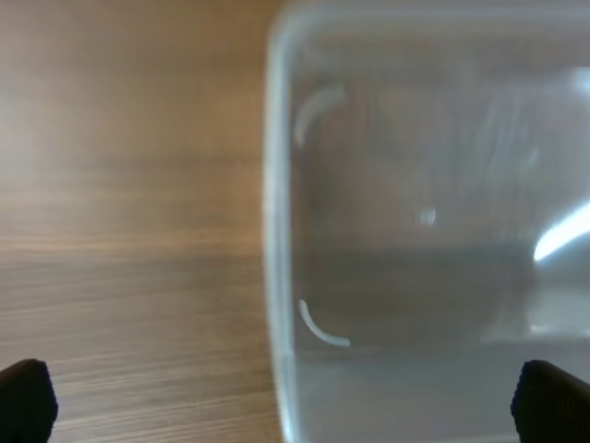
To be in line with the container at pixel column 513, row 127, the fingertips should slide 13.1 centimeters to the right.
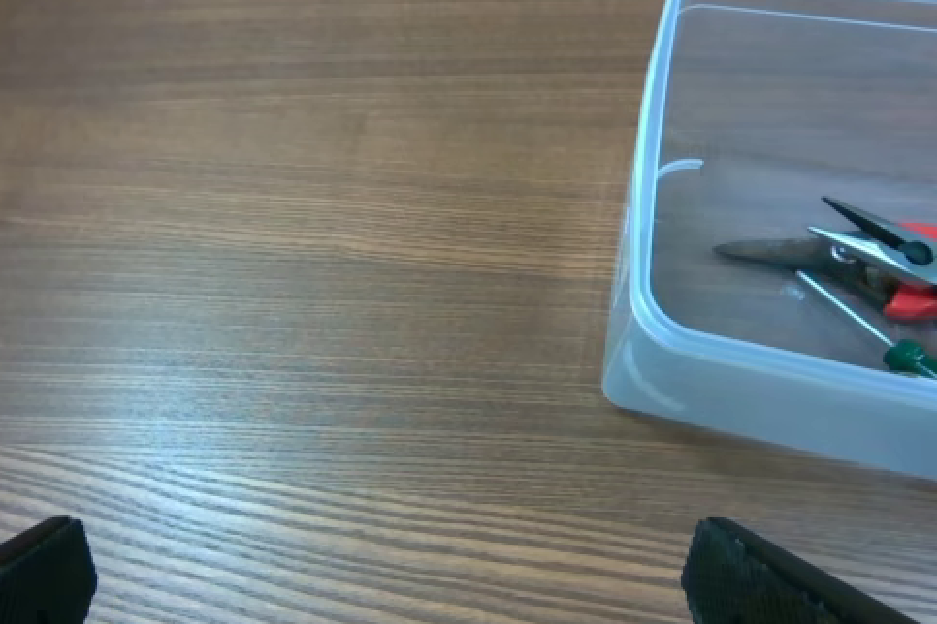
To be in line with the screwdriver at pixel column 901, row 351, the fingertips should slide 23.3 centimeters to the right.
